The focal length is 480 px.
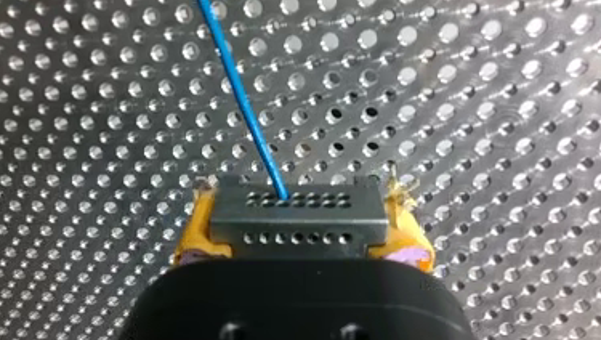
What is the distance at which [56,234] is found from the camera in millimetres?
350

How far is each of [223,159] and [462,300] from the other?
6.77 inches

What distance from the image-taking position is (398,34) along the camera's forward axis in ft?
0.82

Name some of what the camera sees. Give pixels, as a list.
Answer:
- blue cable (242,103)
- grey connector (295,215)

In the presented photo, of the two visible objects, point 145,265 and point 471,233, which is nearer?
point 471,233

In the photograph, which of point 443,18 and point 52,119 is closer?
point 443,18

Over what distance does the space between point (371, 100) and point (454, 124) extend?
1.81 inches

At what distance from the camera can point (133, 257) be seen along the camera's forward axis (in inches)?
13.44

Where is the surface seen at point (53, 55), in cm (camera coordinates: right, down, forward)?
(-15.0, -7.0, 29.8)

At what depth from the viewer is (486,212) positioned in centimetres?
27.4

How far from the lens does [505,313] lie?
0.29m

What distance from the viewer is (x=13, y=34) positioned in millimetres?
300

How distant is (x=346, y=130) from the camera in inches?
10.78

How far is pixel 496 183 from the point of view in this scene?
26.6 centimetres

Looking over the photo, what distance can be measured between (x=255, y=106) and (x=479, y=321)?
19.2cm

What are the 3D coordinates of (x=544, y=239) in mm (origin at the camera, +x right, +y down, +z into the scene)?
(137, 39, 272)

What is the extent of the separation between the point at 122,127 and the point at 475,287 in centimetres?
24.0
